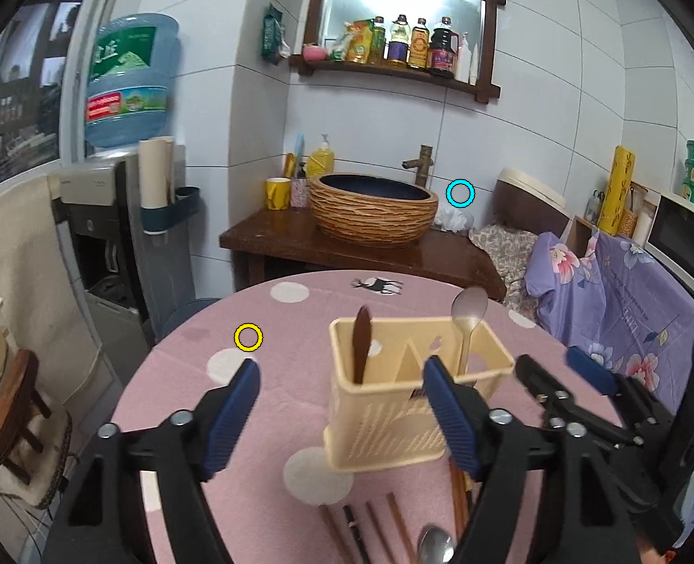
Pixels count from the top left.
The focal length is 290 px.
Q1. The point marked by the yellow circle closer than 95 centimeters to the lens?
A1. yep

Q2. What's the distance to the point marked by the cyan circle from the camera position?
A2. 99.4 centimeters

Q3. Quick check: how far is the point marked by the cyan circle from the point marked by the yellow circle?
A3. 93.7 centimeters

